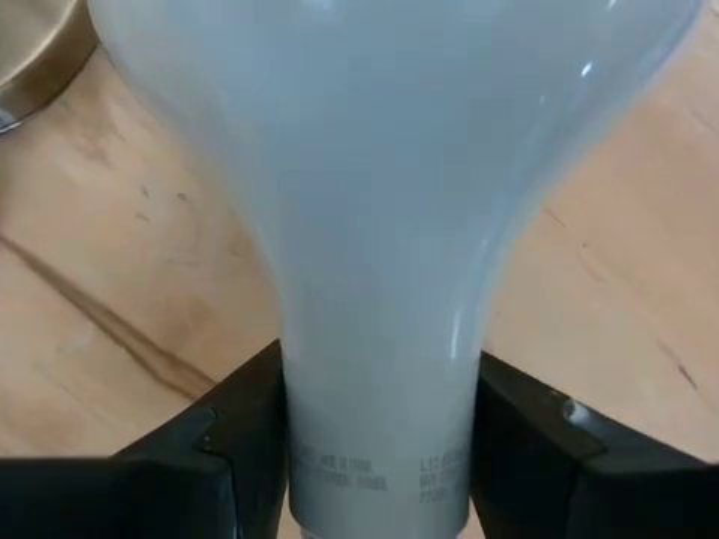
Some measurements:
[request] Estimate the distance from the camera to the lightbulb @ (391, 196). (in centimetres) Digits only.
[reply] 7.4
[request] Where along the depth axis is the spot at pixel (382, 479), counting from the camera (centimetres)? Digits only.
[reply] 7.9
[request] Give me the depth of the spot at pixel (35, 122). (in centimetres) Digits only.
[reply] 11.8
[request] Does the spot at pixel (337, 93) appear closer to the camera than the spot at pixel (32, 144) in this picture?
[reply] Yes.
[request] quick q: the spot at pixel (210, 265) farther from cam than the spot at pixel (273, 461)?
[reply] Yes.
[request] So how far away from us is the spot at pixel (415, 249) in this picture (centimetres)? Digits only.
[reply] 7.5
